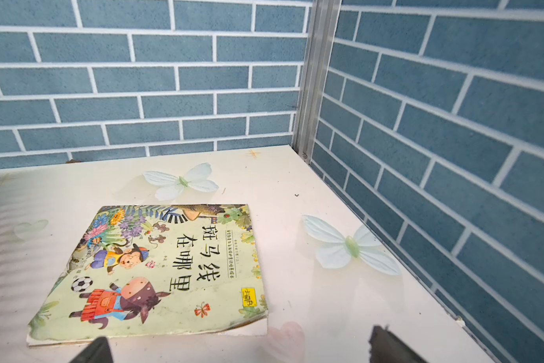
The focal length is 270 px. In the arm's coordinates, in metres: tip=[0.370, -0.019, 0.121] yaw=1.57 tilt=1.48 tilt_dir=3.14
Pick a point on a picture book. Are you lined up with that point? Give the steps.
Picture book: at (156, 270)
Spot straight below the gripper: below the image
Error right in the image ≈ -0.076 m
Error up in the image ≈ 0.126 m
Image right, in the arm's axes = (cos(yaw), sin(yaw)) = (cos(1.57), sin(1.57)) = (0.001, 1.000)
Image up, in the arm's axes = (-sin(yaw), cos(yaw)) = (-1.000, 0.001)
Move = error right × image right + error up × image up = -0.076 × (0.001, 1.000) + 0.126 × (-1.000, 0.001) = (-0.126, -0.076) m
Goal = tip + move = (0.370, -0.019) + (-0.126, -0.076) = (0.244, -0.095) m
Length of the move = √((-0.126)² + (-0.076)²) = 0.147 m
Lined up (within 0.02 m)? 0.147 ≥ 0.02, so no
